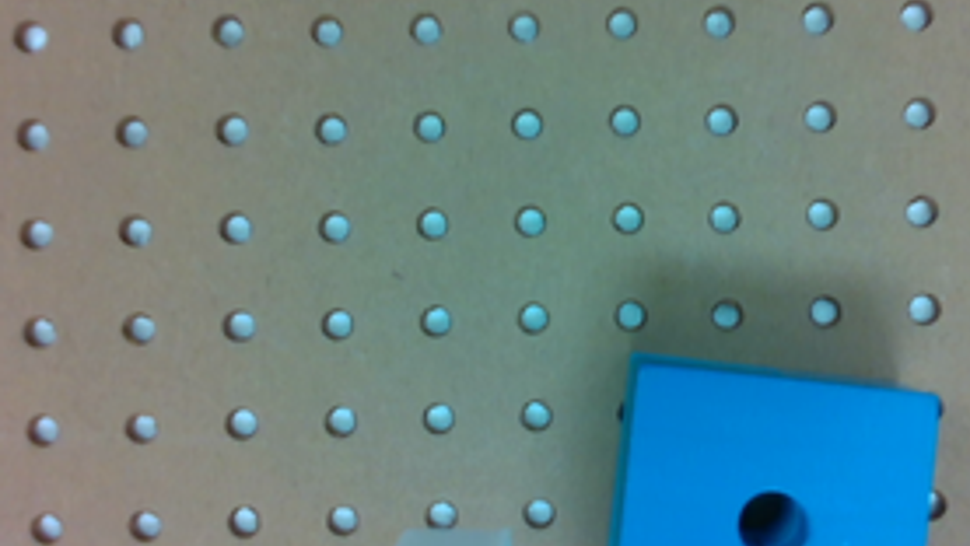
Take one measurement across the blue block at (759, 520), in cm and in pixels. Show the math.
True span ≈ 7.2 cm
Edge pixels: (614, 504), (927, 539)
Apparent span = sqrt((927 - 614)^2 + (539 - 504)^2) = 315 px
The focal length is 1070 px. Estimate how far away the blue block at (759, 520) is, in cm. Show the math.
Depth = focal length * true span / apparent span = 1070 * 7.2 / 315 = 24.5 cm
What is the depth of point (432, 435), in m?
0.28
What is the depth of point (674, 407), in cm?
24.9
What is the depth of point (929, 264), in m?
0.28
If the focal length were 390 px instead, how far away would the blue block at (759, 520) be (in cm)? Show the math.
Depth = focal length * true span / apparent span = 390 * 7.2 / 315 = 8.9 cm
